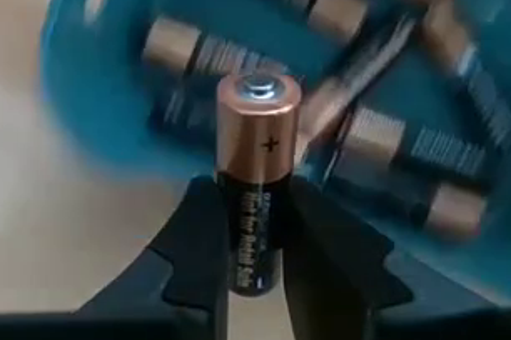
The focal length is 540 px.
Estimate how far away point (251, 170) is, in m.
0.095
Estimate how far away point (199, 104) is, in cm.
17.1
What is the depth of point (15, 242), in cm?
18.2
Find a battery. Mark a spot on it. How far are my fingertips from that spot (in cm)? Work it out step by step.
Where the fingertips would meet: at (260, 203), depth ≈ 10.9 cm
Battery: at (258, 97), depth ≈ 9.6 cm
Ahead = object depth − fingertip depth = 9.6 − 10.9 = -1.3 cm
Right of the fingertips ≈ -0.2 cm
Down from the fingertips ≈ -2.1 cm
Distance = √(ahead² + right² + down²) = √((-1.3)² + (-0.2)² + (-2.1)²) = 2.5 cm
